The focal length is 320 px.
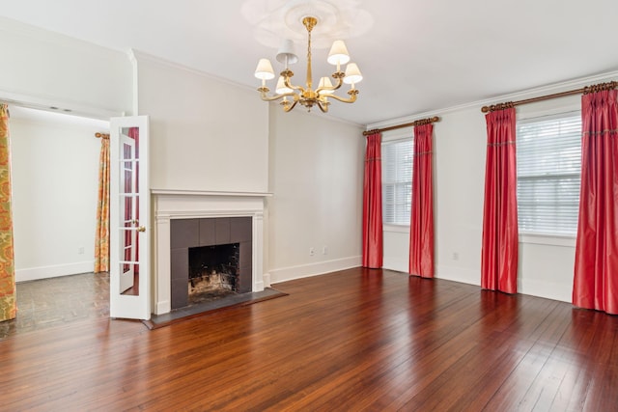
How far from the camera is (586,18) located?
260 cm

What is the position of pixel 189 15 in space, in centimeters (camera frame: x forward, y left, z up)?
(260, 98, 157)

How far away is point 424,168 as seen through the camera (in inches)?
207

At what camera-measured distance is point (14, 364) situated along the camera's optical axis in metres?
2.34

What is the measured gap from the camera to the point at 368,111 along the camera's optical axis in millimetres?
5281

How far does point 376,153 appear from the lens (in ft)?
19.6

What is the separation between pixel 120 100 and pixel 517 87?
484cm

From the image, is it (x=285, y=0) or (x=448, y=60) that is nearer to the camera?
(x=285, y=0)

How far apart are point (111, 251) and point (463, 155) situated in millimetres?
4930

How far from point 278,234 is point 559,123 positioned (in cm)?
408

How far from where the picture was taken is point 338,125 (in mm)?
5746

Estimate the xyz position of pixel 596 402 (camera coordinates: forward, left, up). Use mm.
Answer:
(1961, -1786, -1225)

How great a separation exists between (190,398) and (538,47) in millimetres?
4216

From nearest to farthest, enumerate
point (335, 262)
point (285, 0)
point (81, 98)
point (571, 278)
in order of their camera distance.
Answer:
point (285, 0), point (81, 98), point (571, 278), point (335, 262)

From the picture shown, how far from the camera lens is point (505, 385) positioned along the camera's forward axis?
2.13 metres

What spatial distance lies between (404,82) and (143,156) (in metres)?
3.20

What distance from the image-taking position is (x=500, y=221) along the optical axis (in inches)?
173

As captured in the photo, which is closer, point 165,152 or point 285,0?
point 285,0

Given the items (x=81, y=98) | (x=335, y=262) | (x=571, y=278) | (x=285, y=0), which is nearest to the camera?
(x=285, y=0)

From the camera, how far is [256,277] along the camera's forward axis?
4.29 m

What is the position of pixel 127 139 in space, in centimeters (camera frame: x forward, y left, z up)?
(335, 193, 71)

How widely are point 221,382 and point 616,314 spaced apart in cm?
420

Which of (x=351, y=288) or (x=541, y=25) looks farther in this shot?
(x=351, y=288)
